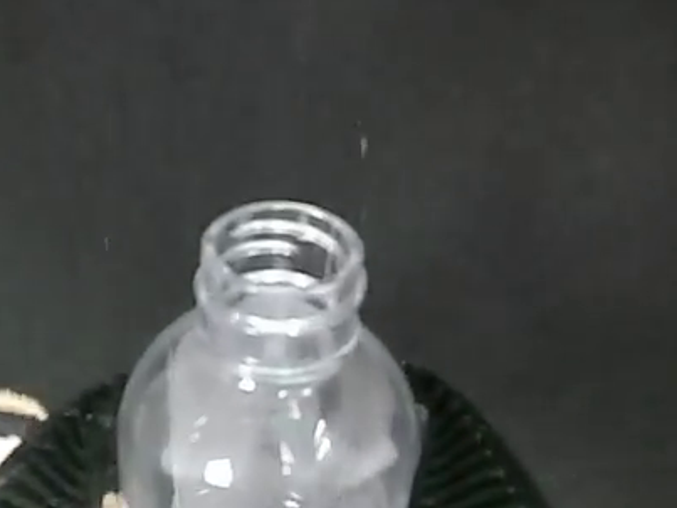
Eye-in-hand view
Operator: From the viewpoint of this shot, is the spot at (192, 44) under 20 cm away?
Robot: Yes
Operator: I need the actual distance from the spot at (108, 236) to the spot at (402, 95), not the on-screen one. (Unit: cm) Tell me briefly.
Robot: Just about 7.2 cm.
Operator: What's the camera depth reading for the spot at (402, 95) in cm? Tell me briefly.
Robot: That's 15.5 cm.
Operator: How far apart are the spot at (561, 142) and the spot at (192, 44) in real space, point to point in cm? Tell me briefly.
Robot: roughly 7.6 cm
